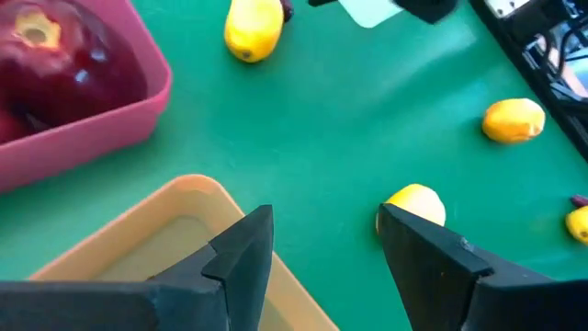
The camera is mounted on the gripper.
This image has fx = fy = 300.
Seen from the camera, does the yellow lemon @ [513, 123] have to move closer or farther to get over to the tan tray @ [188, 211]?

closer

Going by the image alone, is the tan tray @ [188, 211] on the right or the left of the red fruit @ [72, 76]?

right

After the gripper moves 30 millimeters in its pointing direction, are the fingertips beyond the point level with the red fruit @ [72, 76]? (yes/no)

no

